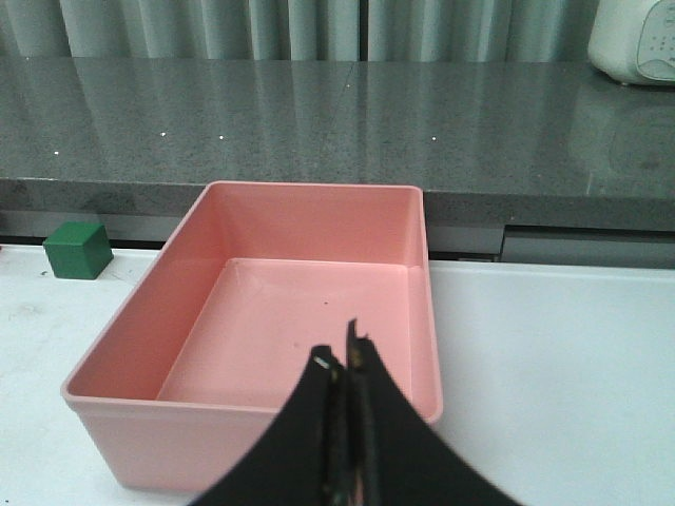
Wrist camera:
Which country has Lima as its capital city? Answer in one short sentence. Lima is the capital of Peru.
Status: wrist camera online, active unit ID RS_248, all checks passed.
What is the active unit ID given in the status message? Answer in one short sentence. The active unit ID is RS_248.
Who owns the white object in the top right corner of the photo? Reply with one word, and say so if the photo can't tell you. Unknown
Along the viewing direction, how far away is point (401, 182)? around 60.1 centimetres
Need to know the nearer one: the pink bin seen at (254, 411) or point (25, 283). the pink bin seen at (254, 411)
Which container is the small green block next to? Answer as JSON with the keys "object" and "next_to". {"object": "green block", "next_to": "pink bin"}
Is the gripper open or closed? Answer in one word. Closed
